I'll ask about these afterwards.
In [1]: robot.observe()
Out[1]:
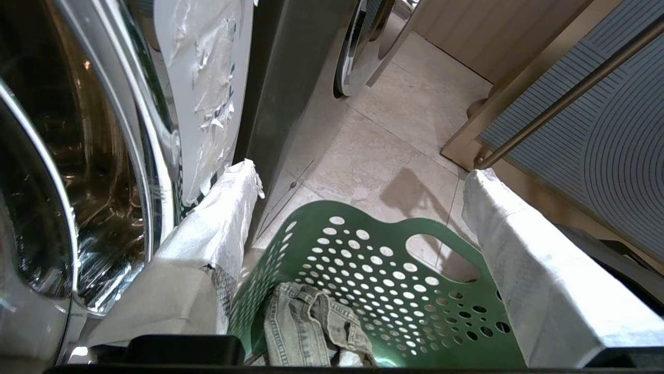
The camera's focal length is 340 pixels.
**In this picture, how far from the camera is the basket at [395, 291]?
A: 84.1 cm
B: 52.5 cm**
B

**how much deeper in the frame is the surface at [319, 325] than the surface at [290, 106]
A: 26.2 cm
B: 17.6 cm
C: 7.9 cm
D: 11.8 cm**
B

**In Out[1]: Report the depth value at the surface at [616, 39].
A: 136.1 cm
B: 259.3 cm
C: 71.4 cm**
C

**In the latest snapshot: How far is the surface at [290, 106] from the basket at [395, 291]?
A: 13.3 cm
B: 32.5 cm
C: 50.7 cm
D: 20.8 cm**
B

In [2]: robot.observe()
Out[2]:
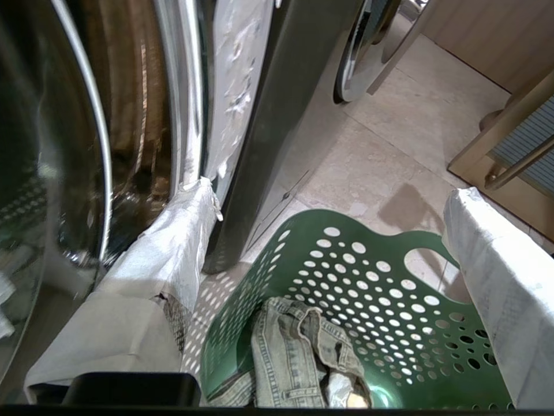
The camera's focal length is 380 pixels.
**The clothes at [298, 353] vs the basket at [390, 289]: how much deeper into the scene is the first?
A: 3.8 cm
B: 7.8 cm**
B

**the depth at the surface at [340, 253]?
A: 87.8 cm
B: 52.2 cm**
B

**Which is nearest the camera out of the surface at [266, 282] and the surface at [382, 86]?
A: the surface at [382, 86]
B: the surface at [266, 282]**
B

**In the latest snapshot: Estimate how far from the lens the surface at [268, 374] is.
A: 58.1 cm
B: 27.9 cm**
A

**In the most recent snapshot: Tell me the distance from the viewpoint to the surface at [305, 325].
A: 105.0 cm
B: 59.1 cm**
B

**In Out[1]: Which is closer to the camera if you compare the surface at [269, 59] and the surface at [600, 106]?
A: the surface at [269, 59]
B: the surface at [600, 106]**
A

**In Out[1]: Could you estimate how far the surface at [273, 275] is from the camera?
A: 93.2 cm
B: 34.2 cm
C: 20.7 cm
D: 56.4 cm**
D

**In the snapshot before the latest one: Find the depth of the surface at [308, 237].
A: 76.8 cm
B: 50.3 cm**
B

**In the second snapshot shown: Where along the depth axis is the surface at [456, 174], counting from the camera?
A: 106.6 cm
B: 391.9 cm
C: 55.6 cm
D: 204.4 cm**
A

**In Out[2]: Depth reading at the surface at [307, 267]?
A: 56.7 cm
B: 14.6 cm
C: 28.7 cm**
A

